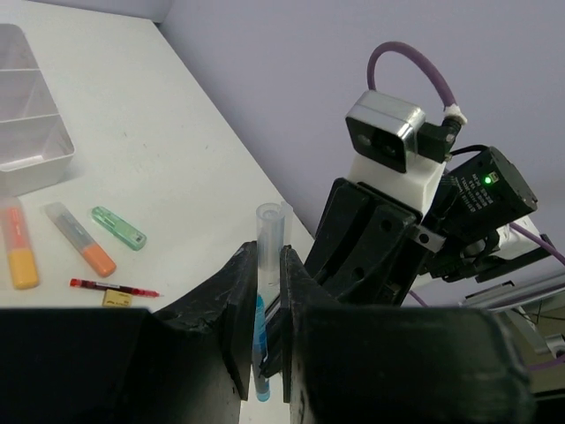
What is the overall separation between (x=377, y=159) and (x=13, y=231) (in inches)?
16.53

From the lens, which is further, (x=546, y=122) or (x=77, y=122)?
(x=546, y=122)

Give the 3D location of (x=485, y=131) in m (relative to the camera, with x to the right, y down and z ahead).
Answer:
(0.381, -0.158, 0.646)

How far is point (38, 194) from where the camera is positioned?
455 mm

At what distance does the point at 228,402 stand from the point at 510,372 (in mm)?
63

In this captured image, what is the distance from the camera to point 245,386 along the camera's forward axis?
0.107 m

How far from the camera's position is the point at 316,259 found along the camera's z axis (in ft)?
0.748

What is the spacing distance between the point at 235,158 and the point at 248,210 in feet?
0.454

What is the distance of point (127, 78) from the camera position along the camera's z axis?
68.4 centimetres

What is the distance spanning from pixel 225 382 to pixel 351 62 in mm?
744

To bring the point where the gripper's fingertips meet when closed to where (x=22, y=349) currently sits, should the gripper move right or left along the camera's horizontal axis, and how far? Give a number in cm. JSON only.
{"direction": "left", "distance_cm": 1.8}

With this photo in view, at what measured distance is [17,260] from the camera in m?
0.389

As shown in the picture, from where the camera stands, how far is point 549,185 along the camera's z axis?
0.629 metres

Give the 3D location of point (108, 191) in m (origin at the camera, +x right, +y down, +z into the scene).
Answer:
(-0.267, -0.037, 0.528)

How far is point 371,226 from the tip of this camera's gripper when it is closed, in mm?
94

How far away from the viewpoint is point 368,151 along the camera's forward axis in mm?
224

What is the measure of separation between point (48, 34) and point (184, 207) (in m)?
0.387

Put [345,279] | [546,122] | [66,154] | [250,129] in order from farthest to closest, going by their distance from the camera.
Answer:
[250,129], [546,122], [66,154], [345,279]

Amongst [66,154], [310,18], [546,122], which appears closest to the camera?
[66,154]

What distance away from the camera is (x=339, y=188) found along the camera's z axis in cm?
23.0

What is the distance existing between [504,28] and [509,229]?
39.1cm

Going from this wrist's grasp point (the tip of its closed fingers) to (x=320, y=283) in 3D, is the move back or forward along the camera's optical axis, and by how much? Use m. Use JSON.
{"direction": "forward", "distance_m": 0.077}

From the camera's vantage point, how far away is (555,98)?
582mm

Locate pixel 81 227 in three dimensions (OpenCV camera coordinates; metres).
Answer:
(-0.269, 0.016, 0.460)

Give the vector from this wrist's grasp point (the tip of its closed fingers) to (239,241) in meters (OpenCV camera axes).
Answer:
(-0.077, 0.034, 0.522)

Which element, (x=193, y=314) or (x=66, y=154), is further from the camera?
(x=66, y=154)

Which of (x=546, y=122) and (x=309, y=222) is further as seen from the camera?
(x=309, y=222)
